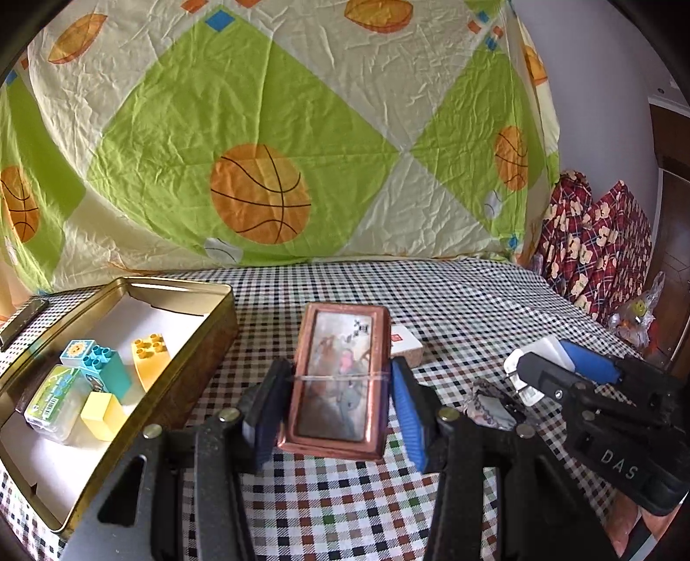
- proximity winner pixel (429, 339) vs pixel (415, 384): Pixel (415, 384).
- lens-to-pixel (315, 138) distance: 0.361 m.
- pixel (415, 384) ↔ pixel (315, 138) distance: 0.376 m.
